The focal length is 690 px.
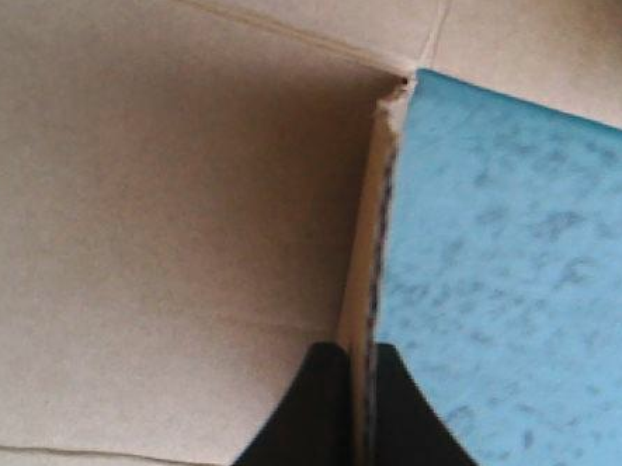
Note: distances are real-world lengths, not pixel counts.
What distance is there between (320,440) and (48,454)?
0.096m

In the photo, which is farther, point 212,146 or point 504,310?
point 504,310

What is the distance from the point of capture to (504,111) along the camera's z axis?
0.553 ft

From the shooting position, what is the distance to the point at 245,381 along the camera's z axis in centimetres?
17.0

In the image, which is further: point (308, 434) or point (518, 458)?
point (518, 458)

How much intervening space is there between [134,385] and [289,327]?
38mm

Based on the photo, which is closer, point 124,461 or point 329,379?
point 329,379

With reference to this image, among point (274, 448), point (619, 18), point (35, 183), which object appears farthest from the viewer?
point (619, 18)

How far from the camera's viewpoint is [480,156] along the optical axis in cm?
17.0

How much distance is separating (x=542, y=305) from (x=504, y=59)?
6.7cm

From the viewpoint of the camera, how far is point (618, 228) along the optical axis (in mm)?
188

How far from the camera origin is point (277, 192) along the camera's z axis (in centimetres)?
16.0

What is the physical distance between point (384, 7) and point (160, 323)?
0.088m

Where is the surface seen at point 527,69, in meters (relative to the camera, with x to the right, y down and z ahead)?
(0.054, -0.041, 0.169)

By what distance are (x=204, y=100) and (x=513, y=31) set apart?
3.02 inches

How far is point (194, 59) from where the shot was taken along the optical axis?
0.147 metres

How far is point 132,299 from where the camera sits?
0.156 m

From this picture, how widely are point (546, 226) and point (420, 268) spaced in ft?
0.122

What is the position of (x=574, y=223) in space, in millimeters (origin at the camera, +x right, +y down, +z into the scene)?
(71, -2, 183)

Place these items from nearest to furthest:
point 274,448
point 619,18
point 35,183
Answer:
point 274,448 → point 35,183 → point 619,18

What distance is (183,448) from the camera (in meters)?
0.170

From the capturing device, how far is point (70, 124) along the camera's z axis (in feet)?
0.469

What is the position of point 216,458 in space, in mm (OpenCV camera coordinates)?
(-23, 55, 173)
